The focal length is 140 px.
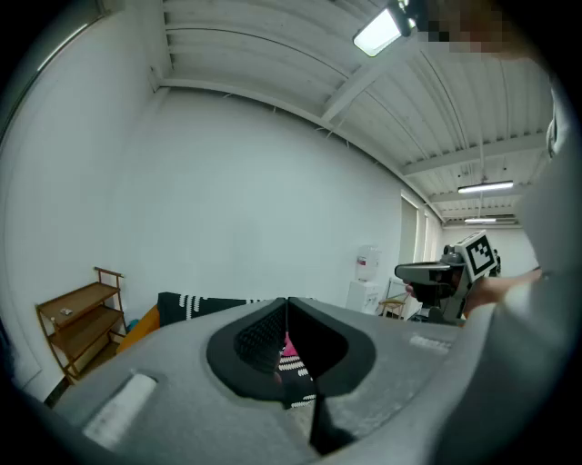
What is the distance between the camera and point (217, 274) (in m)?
1.128

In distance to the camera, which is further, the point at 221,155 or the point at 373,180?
the point at 373,180

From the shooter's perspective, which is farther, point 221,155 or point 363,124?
point 363,124

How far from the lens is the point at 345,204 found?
1711 mm

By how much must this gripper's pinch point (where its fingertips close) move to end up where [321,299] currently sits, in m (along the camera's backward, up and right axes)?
(-1.446, -0.764, 0.382)

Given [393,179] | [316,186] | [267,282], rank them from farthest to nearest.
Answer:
[393,179] → [316,186] → [267,282]

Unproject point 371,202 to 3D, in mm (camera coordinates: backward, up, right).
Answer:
(-1954, 487, 1296)

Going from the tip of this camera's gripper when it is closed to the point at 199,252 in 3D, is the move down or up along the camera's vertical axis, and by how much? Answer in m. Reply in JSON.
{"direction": "down", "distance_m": 0.117}

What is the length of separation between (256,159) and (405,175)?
280.0cm

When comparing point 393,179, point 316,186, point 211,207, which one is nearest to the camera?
point 211,207

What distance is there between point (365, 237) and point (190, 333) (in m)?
2.169

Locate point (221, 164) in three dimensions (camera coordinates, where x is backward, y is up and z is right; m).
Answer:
(-1.134, 0.640, -0.639)

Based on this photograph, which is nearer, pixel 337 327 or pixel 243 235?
pixel 337 327

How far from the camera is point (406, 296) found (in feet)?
5.990

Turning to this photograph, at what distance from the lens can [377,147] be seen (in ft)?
5.954

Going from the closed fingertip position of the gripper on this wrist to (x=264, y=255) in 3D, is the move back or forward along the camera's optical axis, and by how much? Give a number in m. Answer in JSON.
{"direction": "forward", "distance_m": 1.186}

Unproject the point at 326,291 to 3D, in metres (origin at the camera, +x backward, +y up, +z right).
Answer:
(-1.583, -0.735, 0.450)

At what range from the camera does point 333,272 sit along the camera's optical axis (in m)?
1.627

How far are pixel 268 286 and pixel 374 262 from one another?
1.382 metres

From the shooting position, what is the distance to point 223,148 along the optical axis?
3.714ft

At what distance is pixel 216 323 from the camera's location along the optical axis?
0.206 feet

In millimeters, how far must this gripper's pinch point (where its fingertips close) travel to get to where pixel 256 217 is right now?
1220

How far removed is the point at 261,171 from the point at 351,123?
148.0cm

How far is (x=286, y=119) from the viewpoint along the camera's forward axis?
1393 millimetres

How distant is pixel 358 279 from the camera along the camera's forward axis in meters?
1.716

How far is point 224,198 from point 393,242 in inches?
111.33

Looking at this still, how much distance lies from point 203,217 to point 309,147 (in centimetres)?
142.1
